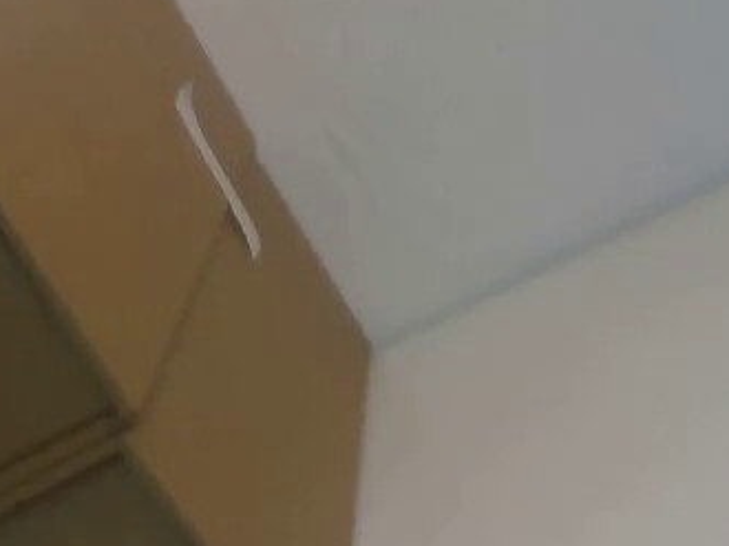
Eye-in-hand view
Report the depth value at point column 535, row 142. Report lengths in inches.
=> ~30.3 inches.
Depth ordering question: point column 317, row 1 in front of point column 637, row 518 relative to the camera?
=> No.
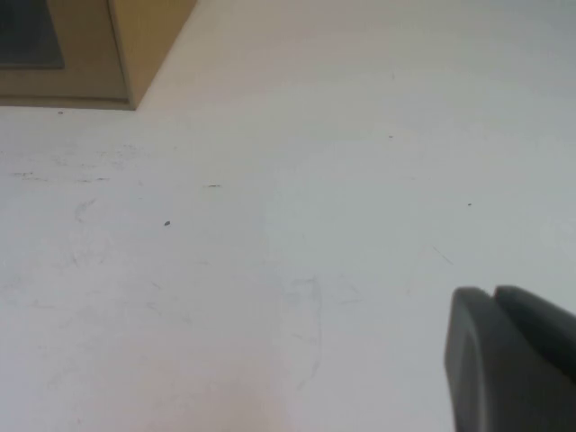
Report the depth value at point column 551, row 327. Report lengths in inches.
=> ~3.7 inches.
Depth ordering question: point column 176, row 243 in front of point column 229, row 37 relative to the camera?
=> Yes.
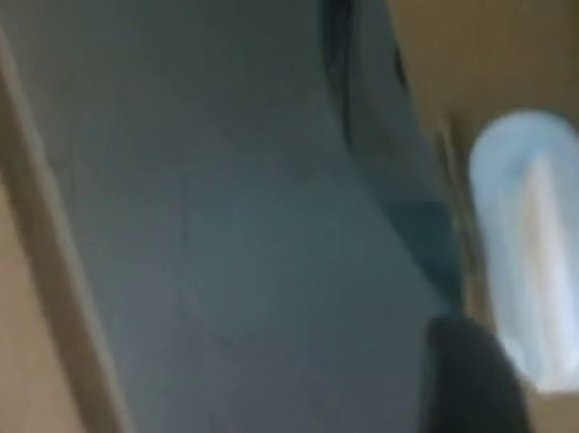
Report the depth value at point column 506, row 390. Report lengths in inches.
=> ~3.8 inches.
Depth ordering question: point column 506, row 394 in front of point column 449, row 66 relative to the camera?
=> Yes.
